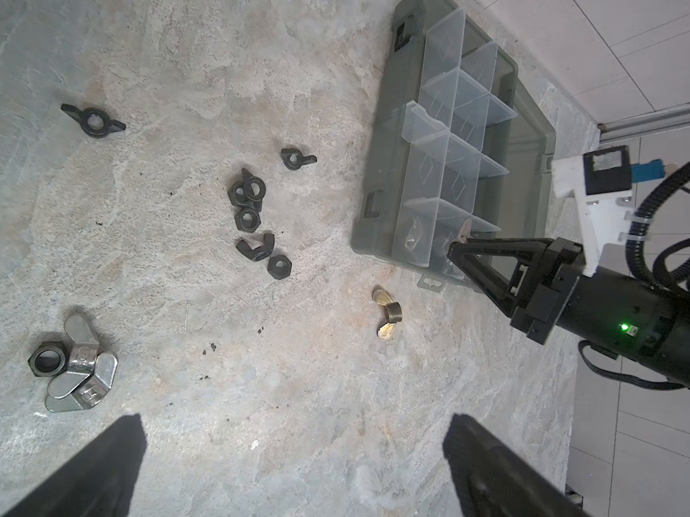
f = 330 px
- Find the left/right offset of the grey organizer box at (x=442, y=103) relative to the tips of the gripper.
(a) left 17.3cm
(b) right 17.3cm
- (b)
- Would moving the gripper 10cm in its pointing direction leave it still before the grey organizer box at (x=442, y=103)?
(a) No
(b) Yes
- (b)
